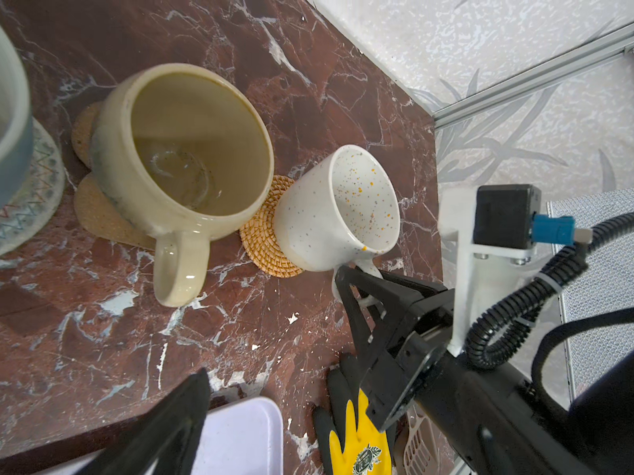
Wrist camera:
distance from the rounded beige glazed mug at (184,151) to the tan flower-shaped cork coaster at (93,214) in centimetres?
Answer:
In the real scene, the rounded beige glazed mug at (184,151) and the tan flower-shaped cork coaster at (93,214) are separated by 8.1 centimetres, point to point.
Report the depth value at the golden woven rattan round coaster at (262,242). In centimetres, please.
Answer:
The estimated depth of the golden woven rattan round coaster at (262,242) from the camera is 27.9 centimetres.
Is the rounded beige glazed mug at (184,151) more remote from the camera than the tan flower-shaped cork coaster at (93,214)?
Answer:
Yes.
does point (439,254) sit closer to the lens than point (356,159) does
Answer:
No.
Looking at this photo, what's the depth of point (352,318) in centimetres?
Answer:
The camera sees point (352,318) at a depth of 20.9 centimetres.
